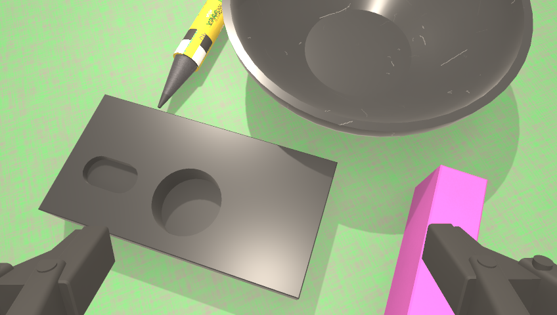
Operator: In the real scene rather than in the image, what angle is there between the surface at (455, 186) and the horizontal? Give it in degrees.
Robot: 0°
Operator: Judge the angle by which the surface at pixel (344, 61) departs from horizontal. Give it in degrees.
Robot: 0°
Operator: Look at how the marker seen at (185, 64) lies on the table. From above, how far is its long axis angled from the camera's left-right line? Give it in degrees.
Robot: 68°
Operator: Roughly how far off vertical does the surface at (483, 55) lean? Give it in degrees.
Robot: 42°
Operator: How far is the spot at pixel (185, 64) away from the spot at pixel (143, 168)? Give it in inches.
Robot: 3.1 inches
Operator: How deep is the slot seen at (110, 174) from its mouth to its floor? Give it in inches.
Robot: 0.2 inches
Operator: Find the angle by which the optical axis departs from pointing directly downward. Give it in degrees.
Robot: 22°
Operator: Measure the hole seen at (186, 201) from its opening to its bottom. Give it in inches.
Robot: 0.7 inches
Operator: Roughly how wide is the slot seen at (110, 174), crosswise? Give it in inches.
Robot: 0.7 inches
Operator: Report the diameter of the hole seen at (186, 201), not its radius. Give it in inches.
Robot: 1.5 inches
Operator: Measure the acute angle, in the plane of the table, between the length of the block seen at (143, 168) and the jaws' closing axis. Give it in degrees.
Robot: 19°
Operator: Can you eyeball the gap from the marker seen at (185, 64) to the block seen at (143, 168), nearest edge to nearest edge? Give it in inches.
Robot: 0.3 inches
